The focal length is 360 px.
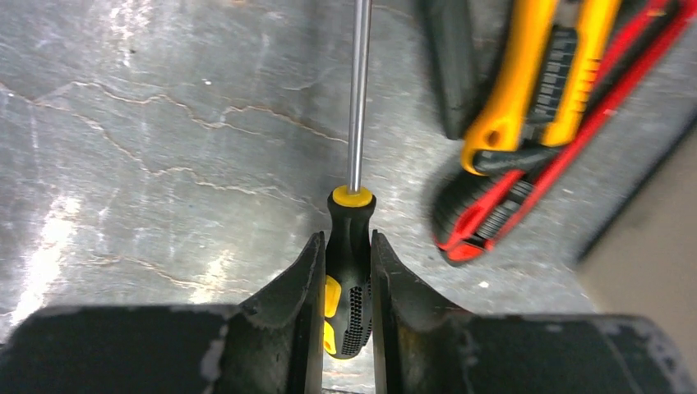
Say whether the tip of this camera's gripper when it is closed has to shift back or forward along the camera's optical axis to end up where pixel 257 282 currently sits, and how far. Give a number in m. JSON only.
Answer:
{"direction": "forward", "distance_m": 0.028}

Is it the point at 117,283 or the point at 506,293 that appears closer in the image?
the point at 117,283

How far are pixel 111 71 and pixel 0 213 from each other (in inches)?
2.81

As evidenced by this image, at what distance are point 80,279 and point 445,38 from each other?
0.177 m

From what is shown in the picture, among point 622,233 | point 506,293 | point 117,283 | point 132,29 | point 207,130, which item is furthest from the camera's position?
point 506,293

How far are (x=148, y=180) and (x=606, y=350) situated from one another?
0.146 metres

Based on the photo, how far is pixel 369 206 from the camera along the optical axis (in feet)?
0.418

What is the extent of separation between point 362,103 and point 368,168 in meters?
0.041

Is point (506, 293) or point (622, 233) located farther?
point (506, 293)

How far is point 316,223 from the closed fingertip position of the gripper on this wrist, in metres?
0.023

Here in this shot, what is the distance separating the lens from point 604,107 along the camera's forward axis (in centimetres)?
14.5

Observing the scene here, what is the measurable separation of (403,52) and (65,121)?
118mm

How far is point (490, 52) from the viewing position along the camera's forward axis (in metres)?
0.137

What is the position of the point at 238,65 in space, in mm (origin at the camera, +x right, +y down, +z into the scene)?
(-39, -45, 120)

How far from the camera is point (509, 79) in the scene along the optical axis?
0.121 m

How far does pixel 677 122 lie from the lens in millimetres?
181

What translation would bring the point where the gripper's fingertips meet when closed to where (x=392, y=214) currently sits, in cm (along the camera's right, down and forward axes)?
(2.0, -1.1, 2.3)

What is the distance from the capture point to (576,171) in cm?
18.5

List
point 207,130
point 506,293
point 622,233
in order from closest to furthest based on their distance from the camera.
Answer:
point 207,130, point 622,233, point 506,293

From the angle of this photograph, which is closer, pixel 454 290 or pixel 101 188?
pixel 101 188

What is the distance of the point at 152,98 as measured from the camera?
0.392ft

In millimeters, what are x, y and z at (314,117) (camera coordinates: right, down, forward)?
(-15, -31, 136)

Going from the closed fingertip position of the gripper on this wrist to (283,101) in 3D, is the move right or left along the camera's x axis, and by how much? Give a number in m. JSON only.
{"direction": "left", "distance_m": 0.024}

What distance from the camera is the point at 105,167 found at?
12.9 centimetres

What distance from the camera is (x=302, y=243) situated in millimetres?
170

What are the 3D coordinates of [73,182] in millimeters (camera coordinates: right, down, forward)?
(-103, -6, 129)
